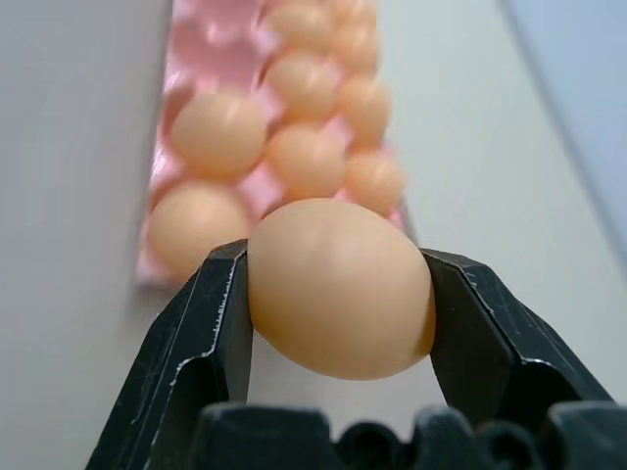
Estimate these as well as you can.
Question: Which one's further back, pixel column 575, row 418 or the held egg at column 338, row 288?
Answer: held egg at column 338, row 288

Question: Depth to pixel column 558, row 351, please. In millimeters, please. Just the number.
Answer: 62

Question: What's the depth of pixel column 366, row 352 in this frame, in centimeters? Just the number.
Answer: 8.1

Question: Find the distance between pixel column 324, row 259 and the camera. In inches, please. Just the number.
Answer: 3.2

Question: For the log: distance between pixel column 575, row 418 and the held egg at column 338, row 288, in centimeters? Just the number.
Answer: 4.4

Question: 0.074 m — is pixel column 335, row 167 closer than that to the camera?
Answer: no

